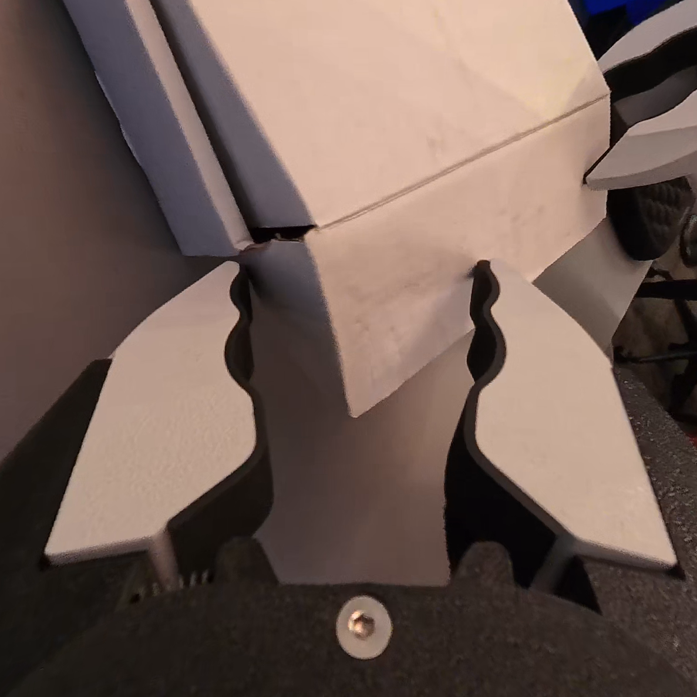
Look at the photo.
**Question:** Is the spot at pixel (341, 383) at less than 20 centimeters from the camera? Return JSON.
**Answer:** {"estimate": true}

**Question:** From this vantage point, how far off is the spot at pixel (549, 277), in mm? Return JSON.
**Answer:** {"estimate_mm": 295}

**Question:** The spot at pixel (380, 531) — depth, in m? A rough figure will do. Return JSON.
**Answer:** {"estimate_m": 0.24}

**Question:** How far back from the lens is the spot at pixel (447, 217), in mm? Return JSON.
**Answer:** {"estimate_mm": 124}

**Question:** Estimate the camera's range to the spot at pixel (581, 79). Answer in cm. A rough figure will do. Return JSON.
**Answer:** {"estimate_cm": 15}

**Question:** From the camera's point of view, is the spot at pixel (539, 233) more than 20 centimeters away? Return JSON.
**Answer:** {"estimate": false}

